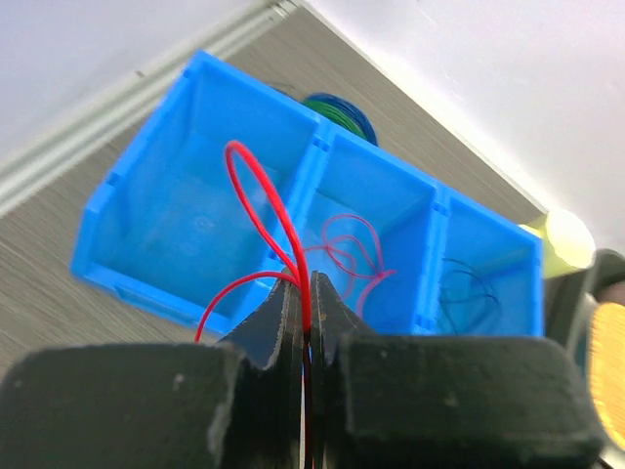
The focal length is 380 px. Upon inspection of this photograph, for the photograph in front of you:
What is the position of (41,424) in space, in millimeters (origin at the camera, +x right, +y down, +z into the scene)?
(-21, 15, 30)

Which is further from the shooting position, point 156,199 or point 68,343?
point 156,199

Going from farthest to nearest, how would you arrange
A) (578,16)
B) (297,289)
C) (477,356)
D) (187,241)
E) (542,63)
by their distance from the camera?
1. (542,63)
2. (578,16)
3. (187,241)
4. (297,289)
5. (477,356)

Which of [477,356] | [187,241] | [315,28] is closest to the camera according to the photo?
[477,356]

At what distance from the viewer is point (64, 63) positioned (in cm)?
39.6

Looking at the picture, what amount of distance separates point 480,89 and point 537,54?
9.3cm

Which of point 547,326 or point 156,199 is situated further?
point 547,326

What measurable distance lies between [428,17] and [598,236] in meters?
0.498

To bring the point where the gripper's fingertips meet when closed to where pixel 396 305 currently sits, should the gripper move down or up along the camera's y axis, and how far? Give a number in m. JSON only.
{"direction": "down", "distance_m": 0.053}

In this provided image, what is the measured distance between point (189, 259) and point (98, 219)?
0.415 ft

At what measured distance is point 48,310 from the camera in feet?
1.130

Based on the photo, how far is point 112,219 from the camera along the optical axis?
32.5cm

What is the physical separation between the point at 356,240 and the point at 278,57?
1.014ft

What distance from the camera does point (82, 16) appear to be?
14.77 inches

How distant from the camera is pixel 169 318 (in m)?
0.362

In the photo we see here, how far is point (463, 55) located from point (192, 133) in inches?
17.37

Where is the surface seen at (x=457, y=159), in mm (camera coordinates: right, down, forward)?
(243, -129, 644)

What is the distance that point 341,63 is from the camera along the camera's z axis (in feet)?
2.059

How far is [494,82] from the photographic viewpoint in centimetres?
60.8

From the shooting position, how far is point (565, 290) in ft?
1.957

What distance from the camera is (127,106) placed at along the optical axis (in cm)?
48.3

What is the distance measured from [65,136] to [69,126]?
1.5cm

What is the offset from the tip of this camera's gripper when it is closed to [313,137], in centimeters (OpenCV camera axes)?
(0.4, -12.0, 24.6)

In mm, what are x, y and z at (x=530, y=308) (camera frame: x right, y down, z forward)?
(245, 81, 428)

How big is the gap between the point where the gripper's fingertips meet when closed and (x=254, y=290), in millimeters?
175

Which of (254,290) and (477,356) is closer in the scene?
(477,356)

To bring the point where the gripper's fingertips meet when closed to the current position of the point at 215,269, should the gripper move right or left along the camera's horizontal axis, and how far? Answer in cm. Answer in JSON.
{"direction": "left", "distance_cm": 10.3}
